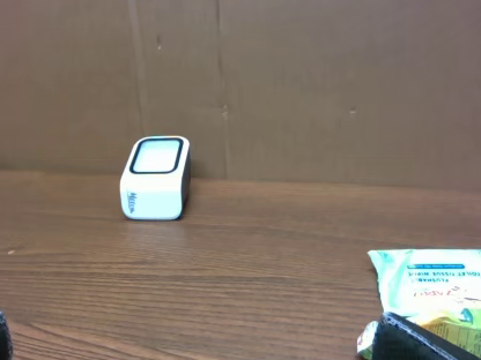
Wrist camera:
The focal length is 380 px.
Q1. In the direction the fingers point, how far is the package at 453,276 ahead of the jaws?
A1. 8.1 inches.

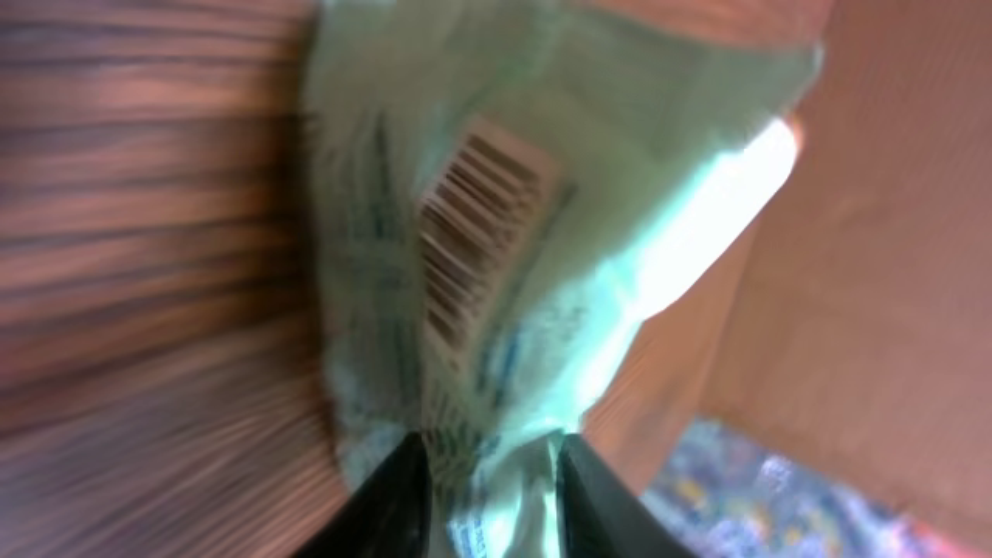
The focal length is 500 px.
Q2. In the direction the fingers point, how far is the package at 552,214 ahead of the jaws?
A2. 0.6 inches.

